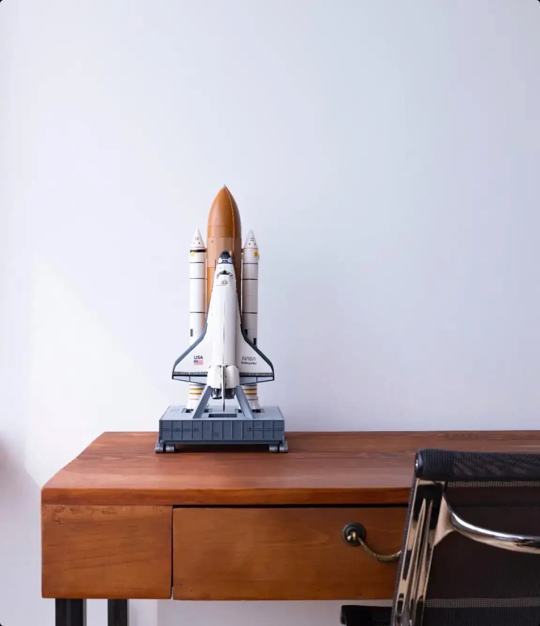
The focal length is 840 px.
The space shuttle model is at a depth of 4.7 feet.
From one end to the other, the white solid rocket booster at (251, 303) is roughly 1.0 feet.
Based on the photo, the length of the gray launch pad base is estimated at 0.7 feet.
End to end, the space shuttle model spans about 1.5 feet.
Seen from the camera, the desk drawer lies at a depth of 4.0 feet.
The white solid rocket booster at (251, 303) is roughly 0.1 feet across.
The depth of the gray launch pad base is 4.7 feet.
